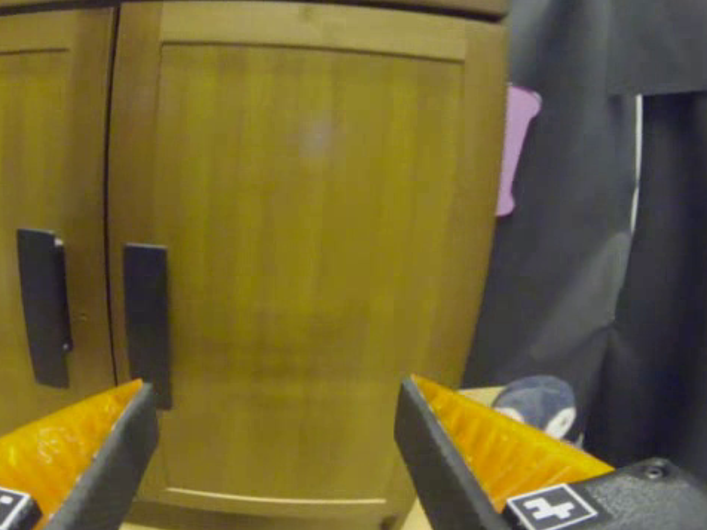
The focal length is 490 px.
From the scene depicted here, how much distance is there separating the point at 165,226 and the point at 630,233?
3.536 feet

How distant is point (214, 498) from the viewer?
1.396ft

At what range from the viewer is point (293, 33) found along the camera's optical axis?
0.276 metres

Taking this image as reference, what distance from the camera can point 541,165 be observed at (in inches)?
36.82

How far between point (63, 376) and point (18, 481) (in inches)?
11.00

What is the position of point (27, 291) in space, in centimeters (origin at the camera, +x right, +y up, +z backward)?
(-23.2, -3.0, -28.3)

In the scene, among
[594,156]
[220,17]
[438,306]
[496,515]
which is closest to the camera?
[496,515]

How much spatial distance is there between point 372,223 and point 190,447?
0.286 metres

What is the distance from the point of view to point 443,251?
34.1cm

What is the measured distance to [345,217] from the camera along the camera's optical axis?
326mm

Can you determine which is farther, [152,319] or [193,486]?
[193,486]

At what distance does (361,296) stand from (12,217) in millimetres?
281

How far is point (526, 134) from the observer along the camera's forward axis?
90.6 centimetres

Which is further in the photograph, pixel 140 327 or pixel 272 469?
pixel 272 469

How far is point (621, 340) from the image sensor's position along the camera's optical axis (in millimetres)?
988

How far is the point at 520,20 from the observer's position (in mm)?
819

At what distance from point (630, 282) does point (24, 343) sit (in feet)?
3.667

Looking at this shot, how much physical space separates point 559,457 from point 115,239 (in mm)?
319

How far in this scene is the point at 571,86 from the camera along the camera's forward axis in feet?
2.917

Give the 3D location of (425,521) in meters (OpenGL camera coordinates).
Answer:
(0.108, -0.383, -0.532)

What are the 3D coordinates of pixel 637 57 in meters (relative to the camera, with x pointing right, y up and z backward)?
(0.645, 0.470, -0.800)

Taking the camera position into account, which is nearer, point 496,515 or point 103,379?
point 496,515

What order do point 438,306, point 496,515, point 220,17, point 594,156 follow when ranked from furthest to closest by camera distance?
point 594,156 > point 438,306 > point 220,17 > point 496,515
